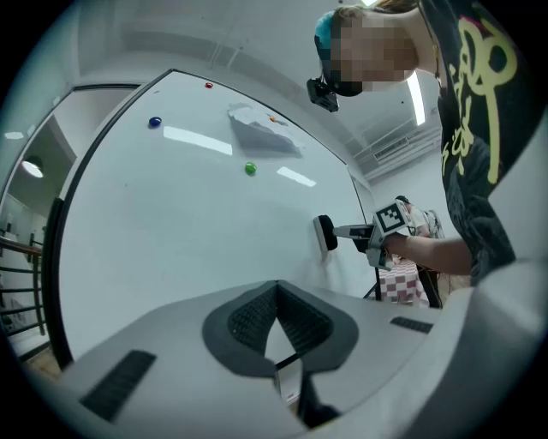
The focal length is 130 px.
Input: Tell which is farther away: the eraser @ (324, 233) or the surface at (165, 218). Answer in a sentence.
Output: Between the surface at (165, 218) and the eraser @ (324, 233), the one that lies farther from the camera is the eraser @ (324, 233).
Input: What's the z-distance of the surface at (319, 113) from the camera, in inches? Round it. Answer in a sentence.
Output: Seen from the camera, the surface at (319, 113) lies at a depth of 78 in.
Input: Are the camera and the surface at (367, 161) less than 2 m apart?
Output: no
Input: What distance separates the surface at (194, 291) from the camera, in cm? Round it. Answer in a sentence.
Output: From the viewpoint of this photo, the surface at (194, 291) is 17 cm away.
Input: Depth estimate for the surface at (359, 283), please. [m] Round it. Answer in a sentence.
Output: The surface at (359, 283) lies at roughly 0.48 m from the camera.
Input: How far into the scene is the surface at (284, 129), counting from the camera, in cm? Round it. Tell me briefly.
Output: The surface at (284, 129) is at a depth of 49 cm.
